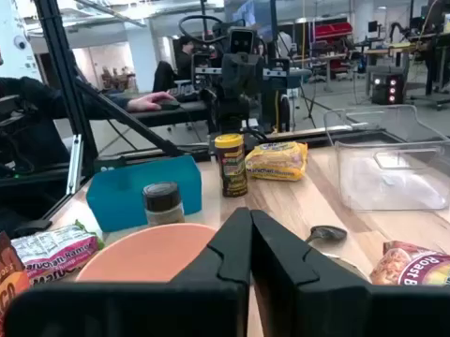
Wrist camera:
Q: Is the gap between the fingertips and the ramen packet at (x=412, y=266) smaller than 6 in?
A: no
Q: How far away is the jar at (x=164, y=212) from the hand's fingertips? Use inches.
A: 10.1 in
Q: Give the along-axis distance from the fingertip plane to the yellow lid. Use inches.
A: 16.1 in
